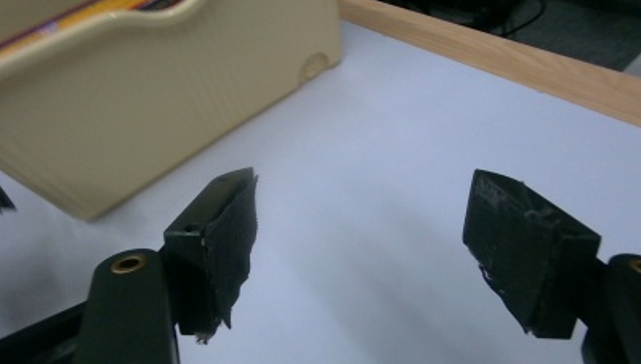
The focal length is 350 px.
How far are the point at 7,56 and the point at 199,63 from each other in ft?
0.414

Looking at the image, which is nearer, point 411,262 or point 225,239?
point 225,239

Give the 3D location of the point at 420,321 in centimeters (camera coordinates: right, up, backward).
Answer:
(6.6, -9.1, -22.8)

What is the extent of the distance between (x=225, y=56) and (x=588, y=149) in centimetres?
32.4

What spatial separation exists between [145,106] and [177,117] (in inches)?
1.25

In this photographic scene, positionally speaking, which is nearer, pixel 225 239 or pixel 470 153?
pixel 225 239

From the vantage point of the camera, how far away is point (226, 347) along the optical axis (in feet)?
0.788

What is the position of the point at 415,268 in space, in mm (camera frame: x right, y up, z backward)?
(69, -62, -250)

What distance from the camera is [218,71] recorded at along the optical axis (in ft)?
1.053

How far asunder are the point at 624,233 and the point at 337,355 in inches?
8.46

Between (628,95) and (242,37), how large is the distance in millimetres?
370

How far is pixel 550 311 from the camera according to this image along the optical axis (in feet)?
0.230

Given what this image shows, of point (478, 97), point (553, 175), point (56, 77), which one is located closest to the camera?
point (56, 77)

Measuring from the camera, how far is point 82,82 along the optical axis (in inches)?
9.93

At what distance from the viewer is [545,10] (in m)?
1.551

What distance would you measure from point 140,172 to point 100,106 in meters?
0.077

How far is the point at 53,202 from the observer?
11.56 inches

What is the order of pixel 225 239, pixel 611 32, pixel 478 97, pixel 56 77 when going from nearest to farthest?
pixel 225 239
pixel 56 77
pixel 478 97
pixel 611 32

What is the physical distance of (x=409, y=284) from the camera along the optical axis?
244 millimetres

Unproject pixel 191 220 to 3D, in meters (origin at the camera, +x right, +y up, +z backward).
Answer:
(-0.027, -0.008, -0.073)

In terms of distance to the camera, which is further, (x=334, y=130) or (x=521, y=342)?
(x=334, y=130)

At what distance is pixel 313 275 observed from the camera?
0.261 meters

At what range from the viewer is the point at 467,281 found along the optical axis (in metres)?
0.238
